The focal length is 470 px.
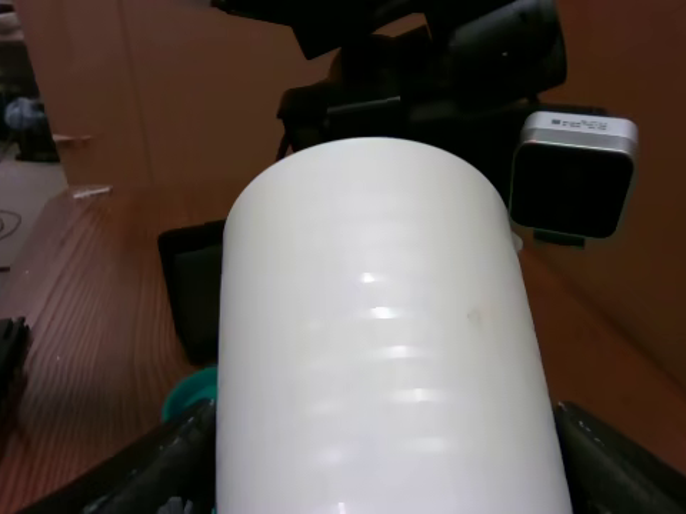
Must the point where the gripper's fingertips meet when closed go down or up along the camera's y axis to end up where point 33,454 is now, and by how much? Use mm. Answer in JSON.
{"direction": "down", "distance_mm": 152}

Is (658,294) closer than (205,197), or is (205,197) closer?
(658,294)

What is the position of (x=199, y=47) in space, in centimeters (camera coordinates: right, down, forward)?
(-28.9, -42.5, 96.2)

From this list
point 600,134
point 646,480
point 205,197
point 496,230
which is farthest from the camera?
point 205,197

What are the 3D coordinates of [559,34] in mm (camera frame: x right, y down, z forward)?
(103, -106, 211)

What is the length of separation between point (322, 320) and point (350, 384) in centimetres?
1.2

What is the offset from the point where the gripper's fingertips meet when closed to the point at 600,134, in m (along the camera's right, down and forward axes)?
(0.090, -0.081, 0.073)

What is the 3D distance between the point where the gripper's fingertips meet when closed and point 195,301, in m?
0.602

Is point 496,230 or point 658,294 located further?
point 658,294

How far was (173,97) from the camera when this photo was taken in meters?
1.008

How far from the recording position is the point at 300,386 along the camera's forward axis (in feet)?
0.249

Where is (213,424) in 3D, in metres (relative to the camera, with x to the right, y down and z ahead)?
(-0.025, 0.032, 0.092)

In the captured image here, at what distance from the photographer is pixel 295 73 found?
0.992m

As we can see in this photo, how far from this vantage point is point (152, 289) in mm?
690

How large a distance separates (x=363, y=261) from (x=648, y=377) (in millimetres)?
615

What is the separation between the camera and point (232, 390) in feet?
0.284

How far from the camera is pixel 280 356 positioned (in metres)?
0.080

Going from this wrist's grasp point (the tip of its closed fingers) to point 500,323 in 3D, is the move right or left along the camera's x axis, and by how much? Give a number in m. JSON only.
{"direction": "right", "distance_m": 0.022}

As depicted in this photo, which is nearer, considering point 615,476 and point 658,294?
point 615,476

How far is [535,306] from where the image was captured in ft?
2.185

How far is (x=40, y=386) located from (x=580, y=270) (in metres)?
0.723

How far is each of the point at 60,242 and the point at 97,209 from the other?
0.125 metres

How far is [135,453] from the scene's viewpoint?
7.2 cm

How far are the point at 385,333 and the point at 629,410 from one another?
55.9 centimetres

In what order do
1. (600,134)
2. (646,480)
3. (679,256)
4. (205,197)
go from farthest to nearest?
(205,197) > (679,256) > (600,134) > (646,480)

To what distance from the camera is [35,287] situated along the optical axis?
2.268ft
